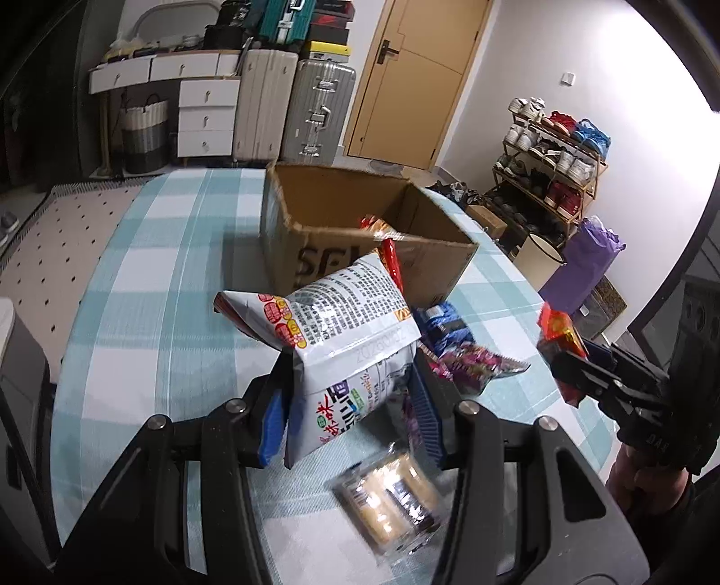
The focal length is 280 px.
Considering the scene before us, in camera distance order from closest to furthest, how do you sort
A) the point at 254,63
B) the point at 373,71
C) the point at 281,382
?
the point at 281,382 < the point at 254,63 < the point at 373,71

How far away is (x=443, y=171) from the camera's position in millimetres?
2345

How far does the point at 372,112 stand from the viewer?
6.233 ft

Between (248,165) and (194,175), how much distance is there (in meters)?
1.206

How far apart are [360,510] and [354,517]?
0.041ft

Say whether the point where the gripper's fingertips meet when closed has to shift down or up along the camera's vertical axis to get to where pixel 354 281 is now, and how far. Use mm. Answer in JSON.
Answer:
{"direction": "up", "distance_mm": 35}

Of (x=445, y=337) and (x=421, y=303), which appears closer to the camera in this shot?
(x=445, y=337)

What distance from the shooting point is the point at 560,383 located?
137mm

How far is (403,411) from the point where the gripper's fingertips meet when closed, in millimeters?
92

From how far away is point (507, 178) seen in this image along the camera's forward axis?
145.9 centimetres

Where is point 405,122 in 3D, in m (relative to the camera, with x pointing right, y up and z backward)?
(0.440, 1.348, -2.027)

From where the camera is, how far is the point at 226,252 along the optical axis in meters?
0.313

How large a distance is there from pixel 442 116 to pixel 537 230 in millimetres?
1404

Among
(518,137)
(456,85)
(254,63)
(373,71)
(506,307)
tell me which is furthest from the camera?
(456,85)

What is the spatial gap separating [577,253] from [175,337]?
158.5 centimetres

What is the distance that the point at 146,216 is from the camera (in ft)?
1.058

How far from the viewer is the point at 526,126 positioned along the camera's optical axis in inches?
49.01

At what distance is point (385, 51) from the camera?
152.7 centimetres

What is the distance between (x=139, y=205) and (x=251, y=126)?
1263mm

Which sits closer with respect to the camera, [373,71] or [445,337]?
[445,337]

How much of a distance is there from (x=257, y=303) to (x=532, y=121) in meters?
1.841

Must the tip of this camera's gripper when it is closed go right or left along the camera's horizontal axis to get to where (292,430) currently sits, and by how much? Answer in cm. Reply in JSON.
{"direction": "left", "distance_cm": 2.2}

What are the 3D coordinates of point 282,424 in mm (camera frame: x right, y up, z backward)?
(-24, -49, -85)

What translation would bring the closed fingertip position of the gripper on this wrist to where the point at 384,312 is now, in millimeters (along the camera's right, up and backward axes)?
(13, 23, 21)

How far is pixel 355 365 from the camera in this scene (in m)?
0.093

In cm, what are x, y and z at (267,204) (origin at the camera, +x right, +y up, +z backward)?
(-9.3, 8.5, -28.3)

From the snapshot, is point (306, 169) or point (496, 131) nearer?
point (306, 169)
